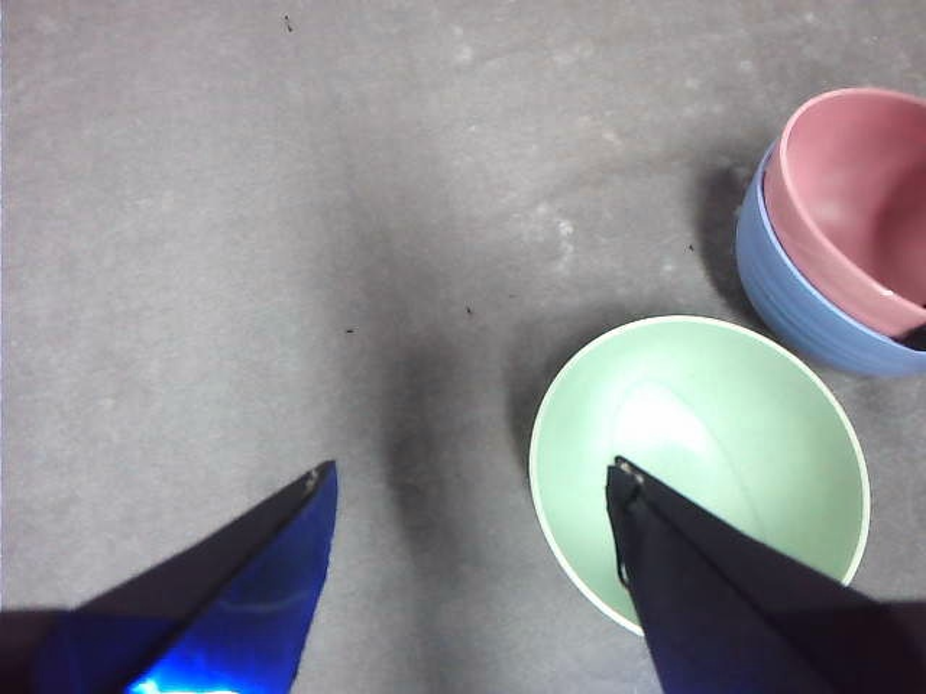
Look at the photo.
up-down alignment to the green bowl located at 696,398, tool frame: 0.078 meters down
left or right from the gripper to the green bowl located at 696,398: right
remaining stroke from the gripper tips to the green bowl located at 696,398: 0.208 meters
